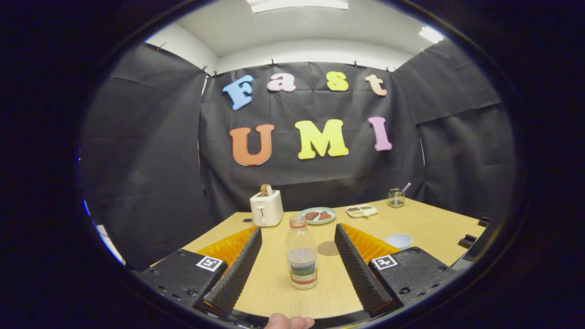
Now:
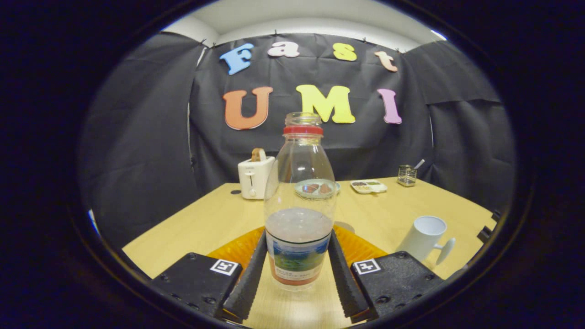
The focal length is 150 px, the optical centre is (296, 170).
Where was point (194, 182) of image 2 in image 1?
[207, 210]
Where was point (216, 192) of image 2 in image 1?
[229, 220]
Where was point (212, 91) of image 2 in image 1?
[219, 126]
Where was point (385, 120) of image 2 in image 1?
[376, 148]
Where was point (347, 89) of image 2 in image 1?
[340, 122]
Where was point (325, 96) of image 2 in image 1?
[321, 131]
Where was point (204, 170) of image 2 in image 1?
[215, 200]
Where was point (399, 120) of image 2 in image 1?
[389, 146]
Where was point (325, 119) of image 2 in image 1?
[322, 153]
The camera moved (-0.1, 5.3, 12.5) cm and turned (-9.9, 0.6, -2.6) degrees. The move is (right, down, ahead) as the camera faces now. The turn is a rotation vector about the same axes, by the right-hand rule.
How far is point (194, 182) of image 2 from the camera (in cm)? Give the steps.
Match in image 1: (207, 210)
Lens distortion: too large to triangulate
Depth by eye: about 78.3 cm
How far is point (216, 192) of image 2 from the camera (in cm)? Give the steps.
Match in image 1: (229, 220)
Lens distortion: too large to triangulate
Depth by eye: about 64.4 cm
